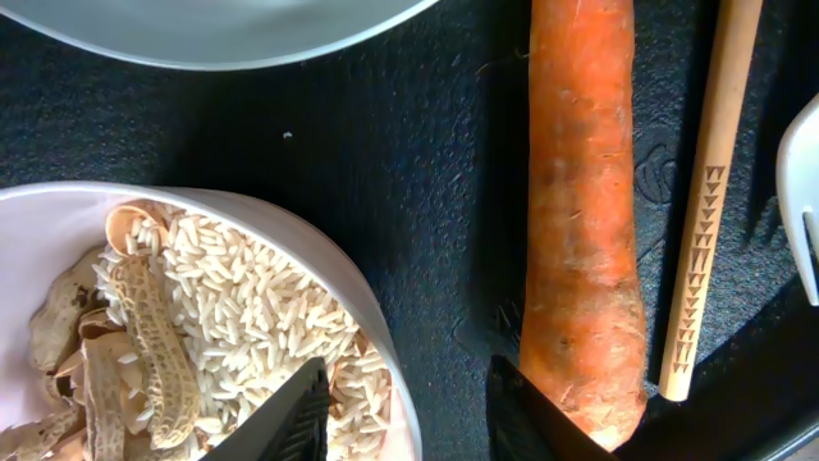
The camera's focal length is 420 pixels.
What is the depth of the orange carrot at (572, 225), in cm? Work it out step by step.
Physical size: about 2.3 cm
Edges: (529, 225), (634, 225)
Apparent size = 634 - 529 = 105 px
Distance = focal length * physical size / apparent size = 420 * 2.3 / 105 = 9.2 cm
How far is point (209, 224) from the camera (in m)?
0.105
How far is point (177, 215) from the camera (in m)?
0.105
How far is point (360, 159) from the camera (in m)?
0.116
